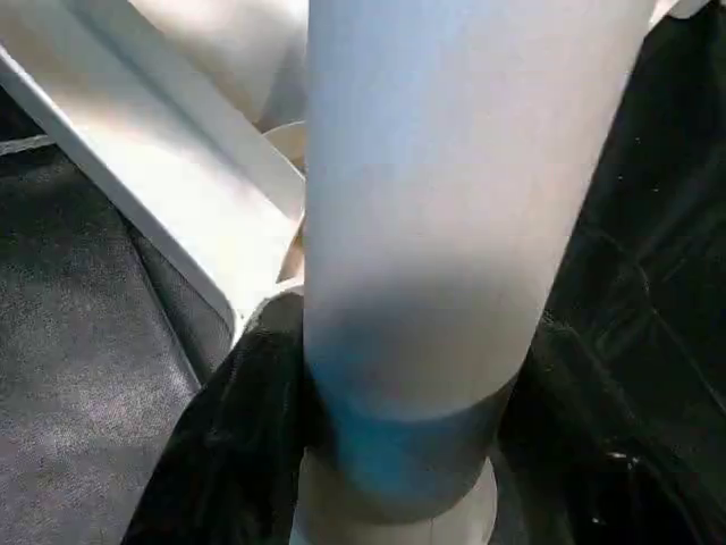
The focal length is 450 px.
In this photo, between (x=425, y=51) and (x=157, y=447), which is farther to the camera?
(x=157, y=447)

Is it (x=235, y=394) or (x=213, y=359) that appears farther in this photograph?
(x=213, y=359)

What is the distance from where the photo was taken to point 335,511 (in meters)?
0.09

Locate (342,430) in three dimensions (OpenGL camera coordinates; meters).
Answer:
(-0.003, -0.026, -0.075)

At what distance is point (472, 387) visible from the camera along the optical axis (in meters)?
0.07

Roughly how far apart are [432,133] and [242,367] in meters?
0.05

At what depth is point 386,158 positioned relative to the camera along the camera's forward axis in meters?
0.05

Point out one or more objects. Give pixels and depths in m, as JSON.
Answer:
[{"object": "tube", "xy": [454, 203], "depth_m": 0.054}]

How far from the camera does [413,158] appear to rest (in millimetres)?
52

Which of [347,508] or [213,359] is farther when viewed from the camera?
[213,359]

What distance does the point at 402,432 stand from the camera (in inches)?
2.82

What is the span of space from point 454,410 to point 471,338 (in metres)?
0.01

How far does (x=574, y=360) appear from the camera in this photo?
0.07 metres

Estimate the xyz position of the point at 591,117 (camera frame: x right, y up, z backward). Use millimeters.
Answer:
(28, 19, -53)

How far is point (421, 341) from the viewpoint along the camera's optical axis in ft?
0.21

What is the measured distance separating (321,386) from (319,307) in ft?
0.05

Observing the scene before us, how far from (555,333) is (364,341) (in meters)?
0.04

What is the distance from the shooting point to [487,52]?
0.151ft
